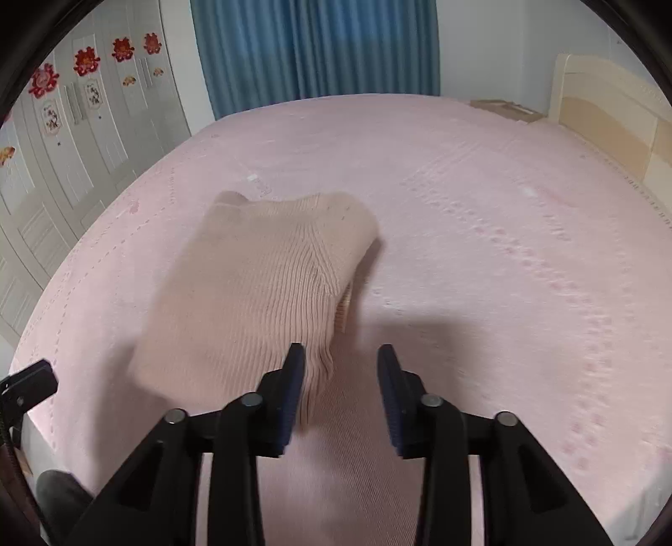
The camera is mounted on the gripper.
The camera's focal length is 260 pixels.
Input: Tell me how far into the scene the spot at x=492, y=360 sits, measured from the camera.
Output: 8.5 in.
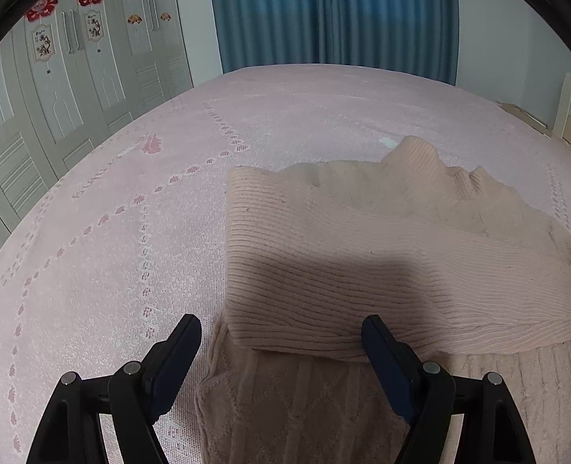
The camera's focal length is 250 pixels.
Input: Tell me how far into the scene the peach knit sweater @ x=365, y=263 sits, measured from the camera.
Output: 5.8 in.
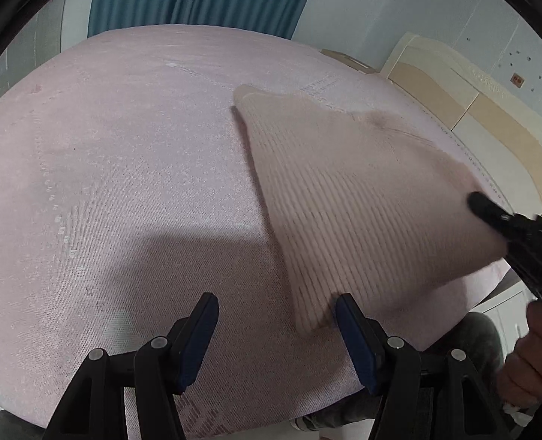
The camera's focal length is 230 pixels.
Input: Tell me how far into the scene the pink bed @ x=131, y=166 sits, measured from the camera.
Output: 7.8 in.
